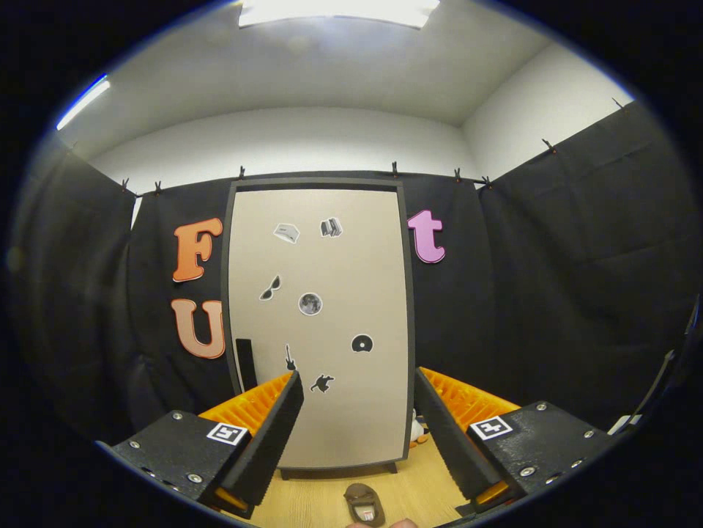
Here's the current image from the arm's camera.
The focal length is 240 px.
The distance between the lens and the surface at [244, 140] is 128.7 cm.
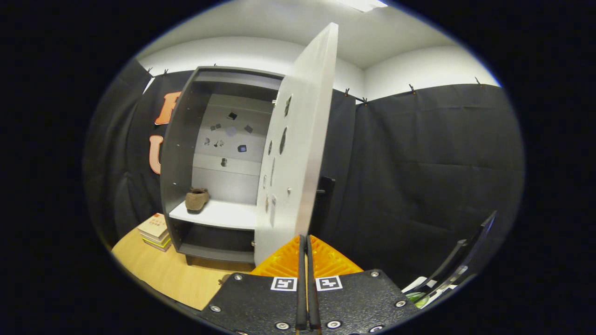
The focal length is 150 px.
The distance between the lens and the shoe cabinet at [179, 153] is 43.0 cm.
